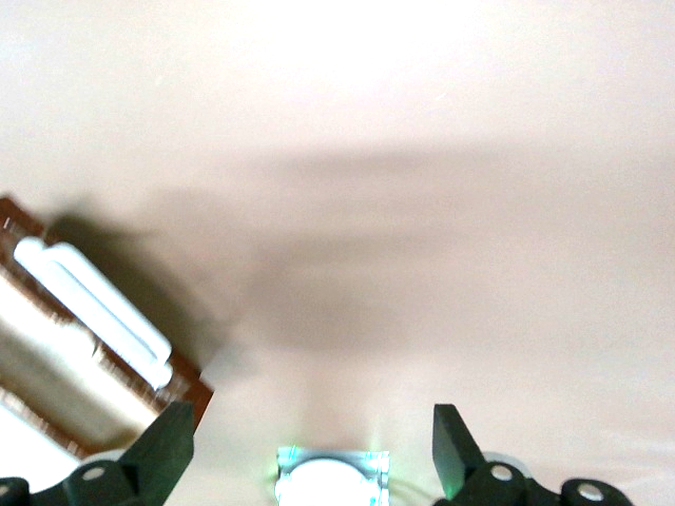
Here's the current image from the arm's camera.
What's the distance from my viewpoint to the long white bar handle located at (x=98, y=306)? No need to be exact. 42 centimetres
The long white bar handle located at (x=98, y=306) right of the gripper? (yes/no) no
